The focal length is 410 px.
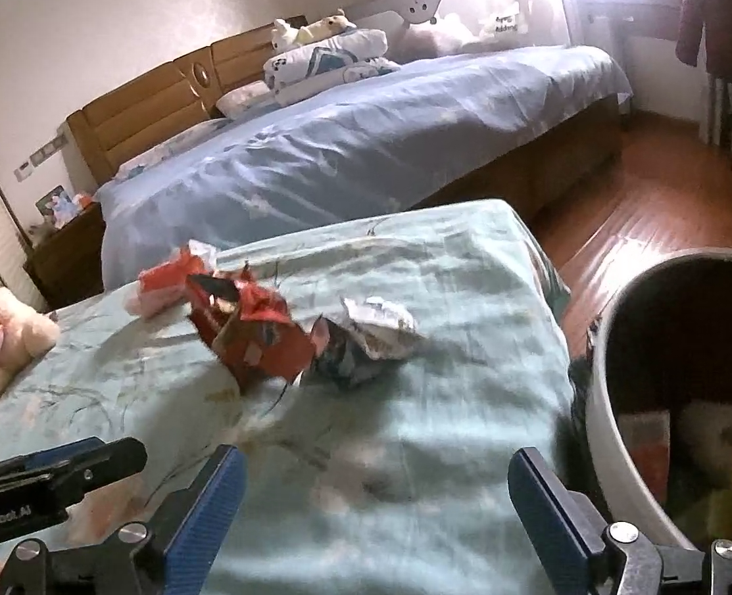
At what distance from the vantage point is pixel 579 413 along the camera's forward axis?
0.158 metres

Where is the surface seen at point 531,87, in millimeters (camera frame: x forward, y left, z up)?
(919, -435, 578)

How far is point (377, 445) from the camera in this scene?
18.4cm

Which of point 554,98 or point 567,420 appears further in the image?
point 554,98

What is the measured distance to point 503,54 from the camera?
1.116m

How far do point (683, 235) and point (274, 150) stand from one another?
3.869 ft

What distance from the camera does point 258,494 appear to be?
7.08 inches

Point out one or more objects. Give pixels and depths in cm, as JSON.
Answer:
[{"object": "carton", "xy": [254, 339], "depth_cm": 21.7}, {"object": "blue cover", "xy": [353, 148], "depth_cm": 67.8}, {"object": "white trash bin", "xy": [610, 413], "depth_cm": 12.1}, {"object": "bag", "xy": [162, 285], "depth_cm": 37.5}, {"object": "crumpled wrapper", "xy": [366, 345], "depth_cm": 19.6}]

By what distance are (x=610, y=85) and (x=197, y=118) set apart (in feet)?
7.313

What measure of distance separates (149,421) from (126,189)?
4.284 ft

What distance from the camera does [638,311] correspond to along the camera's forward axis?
0.172 metres

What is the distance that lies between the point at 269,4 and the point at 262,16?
0.398ft

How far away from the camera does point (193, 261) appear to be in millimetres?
373

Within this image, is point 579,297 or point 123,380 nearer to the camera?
point 123,380

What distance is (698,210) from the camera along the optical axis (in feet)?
3.424

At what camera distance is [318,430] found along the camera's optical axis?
202 mm

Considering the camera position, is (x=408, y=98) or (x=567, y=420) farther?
(x=408, y=98)

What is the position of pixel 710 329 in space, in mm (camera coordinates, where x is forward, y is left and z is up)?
(178, -207, -12)
